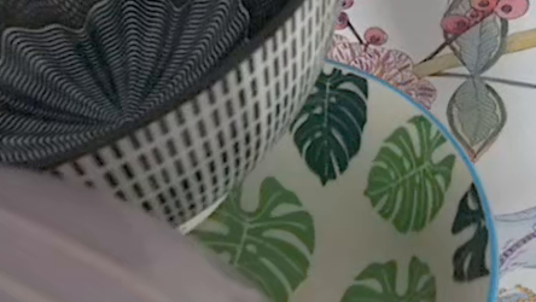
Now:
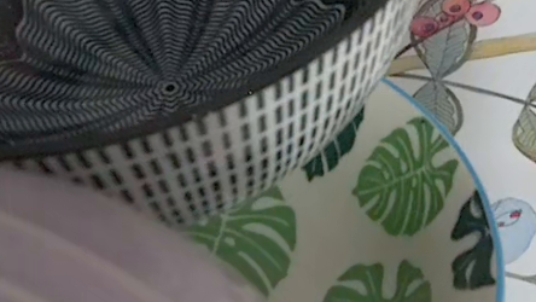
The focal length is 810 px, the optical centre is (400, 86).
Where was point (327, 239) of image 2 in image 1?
[343, 241]
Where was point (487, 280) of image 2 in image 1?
[481, 272]
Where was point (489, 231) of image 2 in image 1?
[486, 223]
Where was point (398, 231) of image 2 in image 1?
[407, 228]
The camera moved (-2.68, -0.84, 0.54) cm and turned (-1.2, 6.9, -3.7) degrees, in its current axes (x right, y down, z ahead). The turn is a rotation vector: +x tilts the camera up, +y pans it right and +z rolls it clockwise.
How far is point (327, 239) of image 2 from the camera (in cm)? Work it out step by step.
Same point in image 1: (343, 241)
Lens distortion: small, but non-square pixels can throw off triangulation
Depth by eye ≈ 22.0 cm
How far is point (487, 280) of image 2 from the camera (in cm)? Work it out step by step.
Same point in image 1: (481, 272)
Lens distortion: small, but non-square pixels can throw off triangulation
Depth by eye ≈ 19.1 cm
